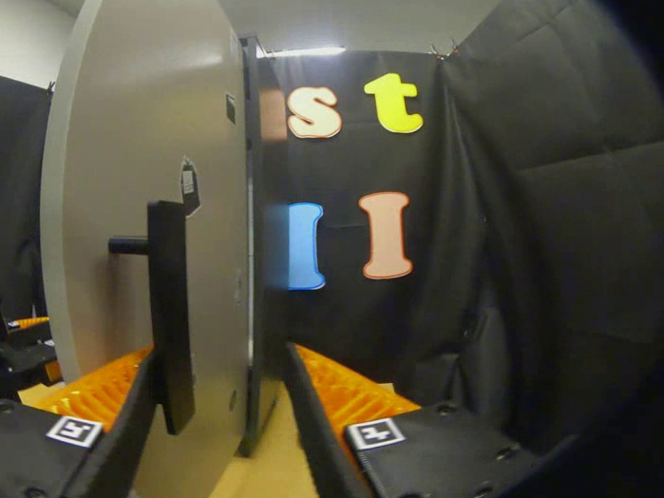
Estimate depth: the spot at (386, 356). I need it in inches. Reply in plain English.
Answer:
Seen from the camera, the spot at (386, 356) lies at a depth of 34.6 in.
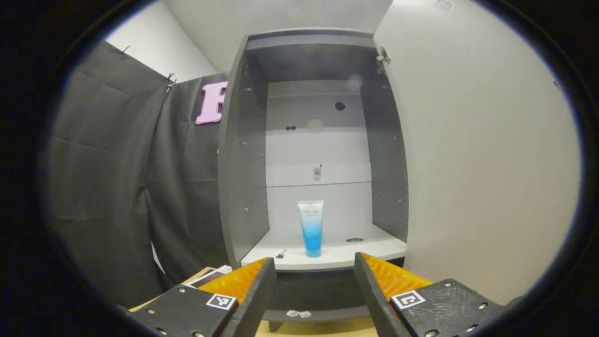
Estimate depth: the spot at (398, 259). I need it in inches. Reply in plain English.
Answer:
Seen from the camera, the spot at (398, 259) lies at a depth of 11.6 in.
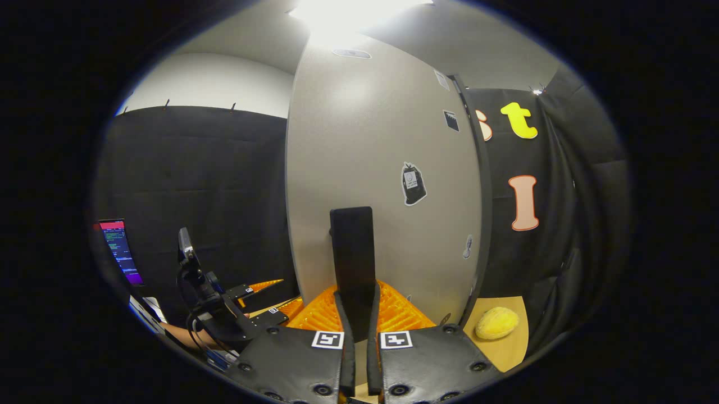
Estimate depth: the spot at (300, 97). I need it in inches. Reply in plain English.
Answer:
Seen from the camera, the spot at (300, 97) lies at a depth of 4.9 in.
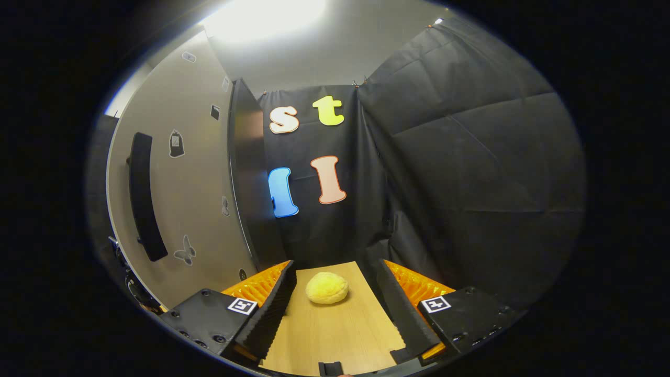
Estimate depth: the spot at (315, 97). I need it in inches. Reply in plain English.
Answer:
Seen from the camera, the spot at (315, 97) lies at a depth of 38.4 in.
